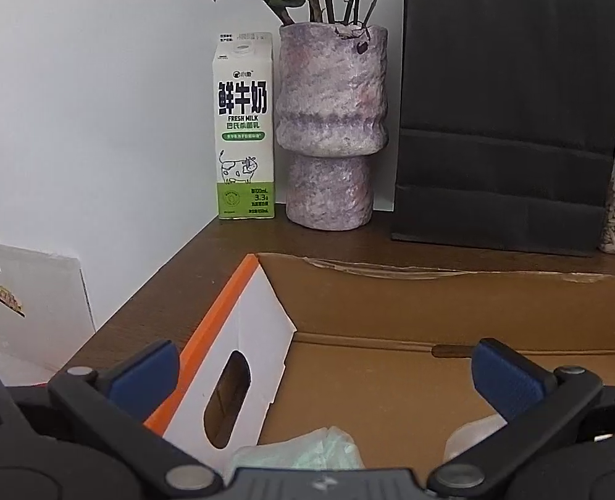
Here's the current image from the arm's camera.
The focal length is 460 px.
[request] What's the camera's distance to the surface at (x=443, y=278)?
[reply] about 31.1 centimetres
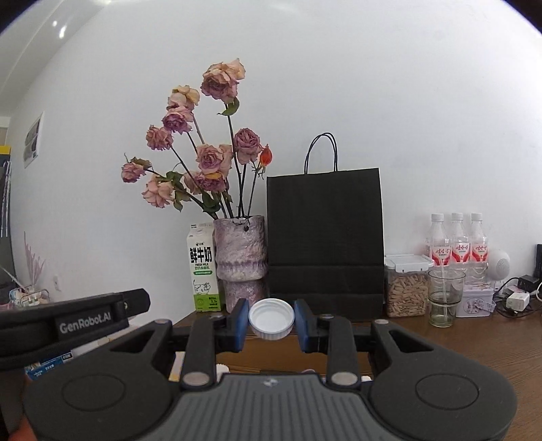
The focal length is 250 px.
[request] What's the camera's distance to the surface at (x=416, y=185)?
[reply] about 55.1 centimetres
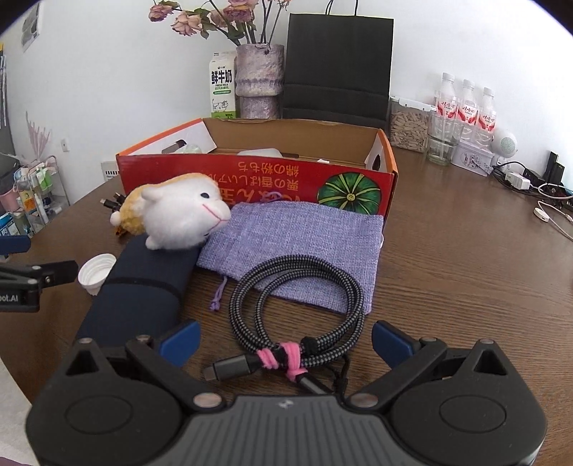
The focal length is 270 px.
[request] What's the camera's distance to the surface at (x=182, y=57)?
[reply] about 65.3 centimetres
